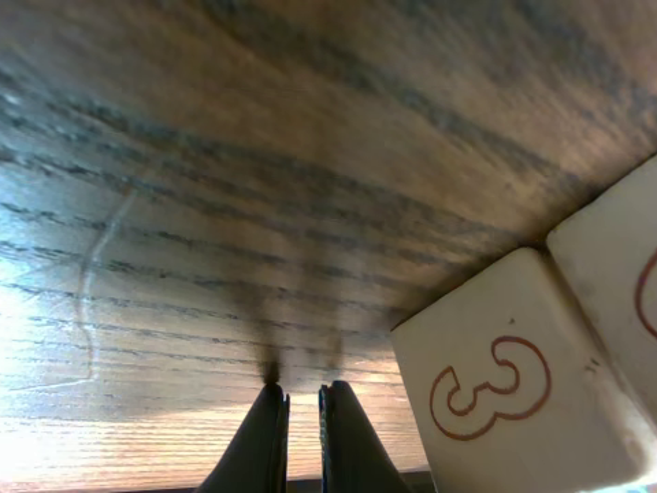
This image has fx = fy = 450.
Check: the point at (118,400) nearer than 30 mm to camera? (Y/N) N
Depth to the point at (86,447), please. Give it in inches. 4
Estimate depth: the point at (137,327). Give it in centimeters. 6
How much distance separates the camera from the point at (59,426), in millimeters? 89
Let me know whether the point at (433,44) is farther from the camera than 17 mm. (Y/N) Y
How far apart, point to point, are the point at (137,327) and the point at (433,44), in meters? 0.05
